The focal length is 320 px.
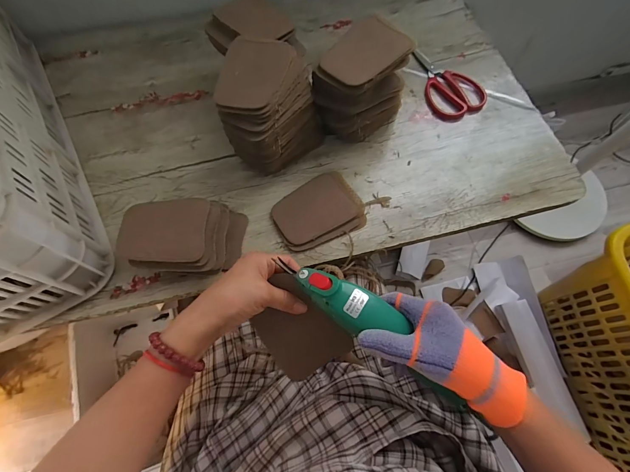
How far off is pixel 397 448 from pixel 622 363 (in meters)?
0.663

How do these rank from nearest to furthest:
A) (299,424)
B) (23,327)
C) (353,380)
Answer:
(299,424) → (353,380) → (23,327)

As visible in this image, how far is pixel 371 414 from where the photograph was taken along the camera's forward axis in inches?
12.55

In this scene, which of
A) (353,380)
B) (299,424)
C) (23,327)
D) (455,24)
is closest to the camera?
(299,424)

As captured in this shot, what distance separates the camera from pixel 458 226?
0.482 meters

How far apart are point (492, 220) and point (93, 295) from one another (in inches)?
23.21

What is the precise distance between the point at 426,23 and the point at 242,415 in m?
0.795

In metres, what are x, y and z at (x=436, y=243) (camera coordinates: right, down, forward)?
(0.404, 0.026, 1.065)

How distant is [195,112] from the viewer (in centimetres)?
58.8

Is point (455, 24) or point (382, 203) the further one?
point (455, 24)

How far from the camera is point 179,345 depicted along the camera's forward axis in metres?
0.286

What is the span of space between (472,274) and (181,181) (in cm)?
89.7

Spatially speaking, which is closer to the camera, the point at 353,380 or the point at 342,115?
the point at 353,380

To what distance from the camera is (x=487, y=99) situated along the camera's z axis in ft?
1.912

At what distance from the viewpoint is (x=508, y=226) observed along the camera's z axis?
106.4 centimetres

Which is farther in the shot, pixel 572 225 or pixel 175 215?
pixel 572 225

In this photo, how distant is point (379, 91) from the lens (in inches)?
18.74

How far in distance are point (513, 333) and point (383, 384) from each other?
678 mm

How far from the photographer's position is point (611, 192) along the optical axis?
113.1 centimetres

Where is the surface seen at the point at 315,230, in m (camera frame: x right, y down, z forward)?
(0.000, -0.008, 0.472)

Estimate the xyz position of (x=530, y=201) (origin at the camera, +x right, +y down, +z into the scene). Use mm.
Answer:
(334, -53, 496)

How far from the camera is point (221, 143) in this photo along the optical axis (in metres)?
0.550

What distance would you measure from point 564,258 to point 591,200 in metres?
0.231
